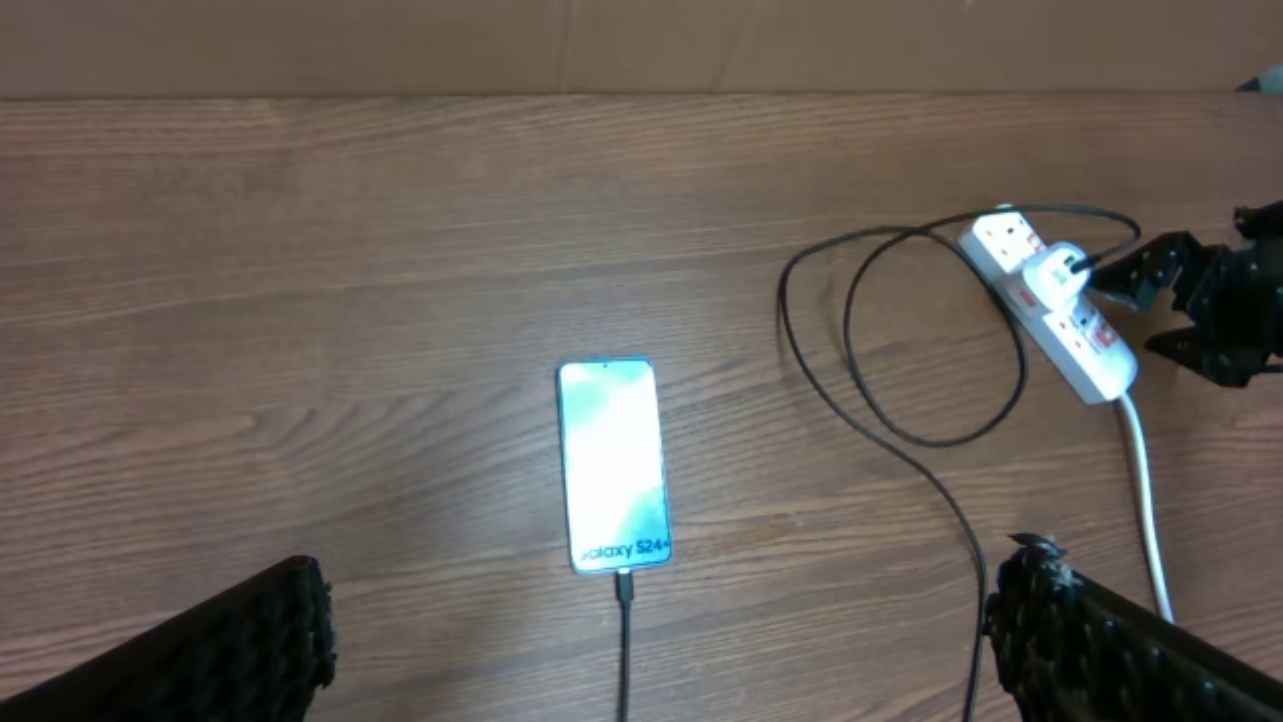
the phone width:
8cm.
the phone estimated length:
16cm.
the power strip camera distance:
58cm.
